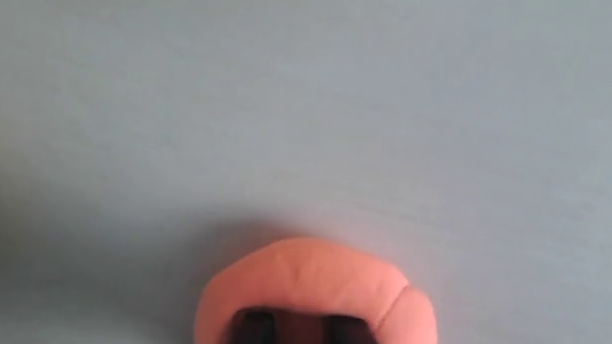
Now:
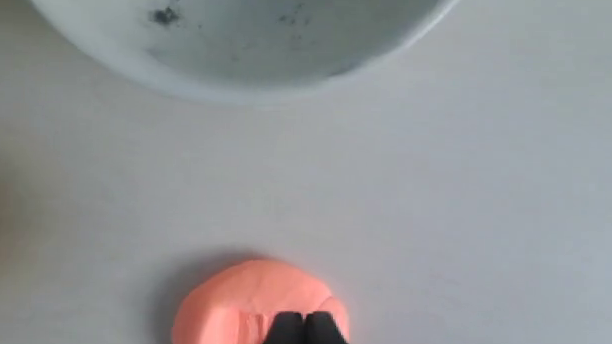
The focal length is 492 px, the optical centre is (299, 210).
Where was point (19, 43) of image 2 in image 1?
out of view
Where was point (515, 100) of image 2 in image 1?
out of view
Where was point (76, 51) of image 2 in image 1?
out of view
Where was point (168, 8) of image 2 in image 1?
out of view
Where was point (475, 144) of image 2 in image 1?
[599, 10]
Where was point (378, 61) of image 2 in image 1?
out of view
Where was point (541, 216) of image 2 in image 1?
out of view
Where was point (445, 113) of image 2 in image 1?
out of view
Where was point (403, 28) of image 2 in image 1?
out of view
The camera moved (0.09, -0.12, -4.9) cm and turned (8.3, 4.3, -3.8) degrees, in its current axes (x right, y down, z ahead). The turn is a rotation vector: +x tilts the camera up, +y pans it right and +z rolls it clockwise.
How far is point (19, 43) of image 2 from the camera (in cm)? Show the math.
In image 1: out of view, so can't triangulate
Estimated depth ≈ 17.4 cm
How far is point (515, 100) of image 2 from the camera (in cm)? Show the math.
In image 1: out of view, so can't triangulate
Estimated depth ≈ 17.3 cm
